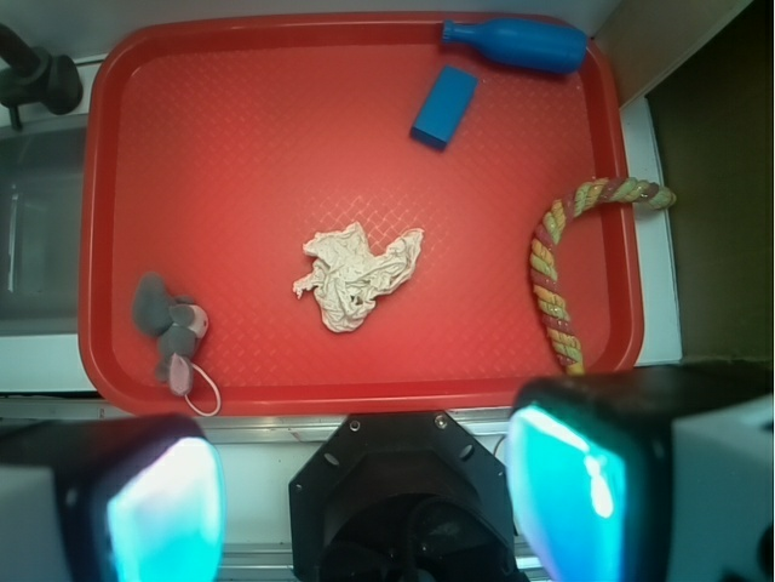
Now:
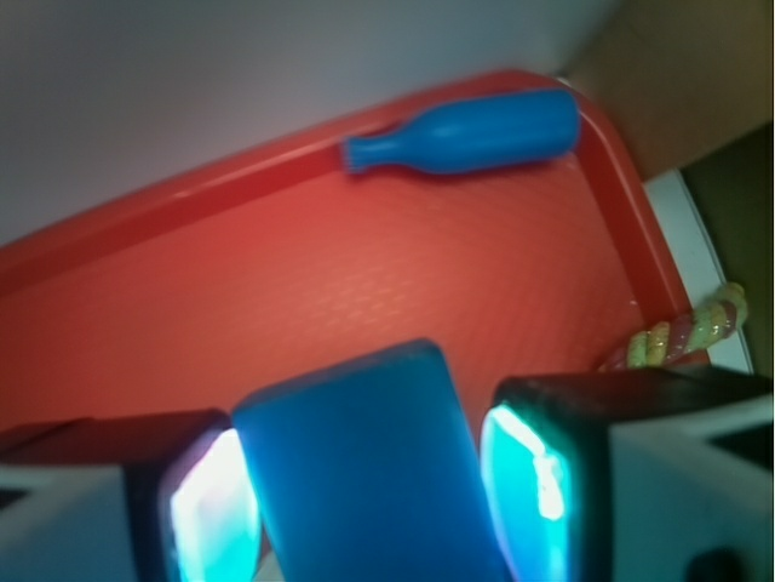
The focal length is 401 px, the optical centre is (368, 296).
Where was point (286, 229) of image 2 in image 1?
[394, 66]
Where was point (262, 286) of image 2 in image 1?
[369, 92]
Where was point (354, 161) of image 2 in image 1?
[446, 36]
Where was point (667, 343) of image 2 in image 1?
[602, 188]
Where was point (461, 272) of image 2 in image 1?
[491, 123]
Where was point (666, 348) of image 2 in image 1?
[600, 191]
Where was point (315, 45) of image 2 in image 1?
out of view
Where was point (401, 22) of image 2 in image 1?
out of view
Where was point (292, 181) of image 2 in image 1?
[406, 40]
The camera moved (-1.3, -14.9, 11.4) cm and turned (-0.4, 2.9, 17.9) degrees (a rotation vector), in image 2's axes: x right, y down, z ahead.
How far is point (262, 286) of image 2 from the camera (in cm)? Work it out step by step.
Same point in image 1: (369, 92)
Lens distortion: small
Corrected for the turn = (369, 92) rotated by (0.4, -2.9, -17.9) degrees = (285, 100)
Disparity in y = 100 − 286 = -186 px
Pixels from centre = 100 − 296 = -196 px
Depth = (focal length × move down − pixels from centre × move ahead) / disparity = (401 × (-14.9) − (-196) × 11.4) / (-186) = (-5974.9 − (-2234.4)) / (-186) = -3740.5 / (-186) = 20.1 cm
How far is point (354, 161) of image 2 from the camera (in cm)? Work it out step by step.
Same point in image 1: (446, 36)
Lens distortion: too large to triangulate
Estimated depth ≈ 18.6 cm
